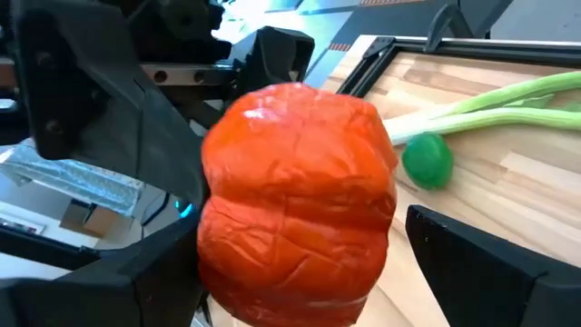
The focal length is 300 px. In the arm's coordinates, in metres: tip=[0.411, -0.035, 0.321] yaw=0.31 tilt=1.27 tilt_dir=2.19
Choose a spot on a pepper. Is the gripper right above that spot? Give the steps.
Pepper: at (295, 196)
Going straight down, the gripper lands at: (316, 216)
Offset right in the picture ≈ 0.020 m (measured in the arm's xy plane; from this camera angle, the point appears left of the landing spot)
Offset up in the picture ≈ -0.021 m (measured in the arm's xy plane; from this camera angle, the point appears above the landing spot)
Picture right, in the arm's axes = (cos(yaw), sin(yaw)) = (cos(0.31), sin(0.31)) = (0.952, 0.305)
Picture up, in the arm's axes = (-sin(yaw), cos(yaw)) = (-0.305, 0.952)
Move = offset right × picture right + offset up × picture up = 0.020 × (0.952, 0.305) + (-0.021) × (-0.305, 0.952) = (0.025, -0.014) m
Goal = tip + move = (0.411, -0.035) + (0.025, -0.014) = (0.436, -0.049) m
Length of the move = √(0.025² + (-0.014)²) = 0.029 m
Lined up (within 0.02 m)? 0.029 ≥ 0.02, so no
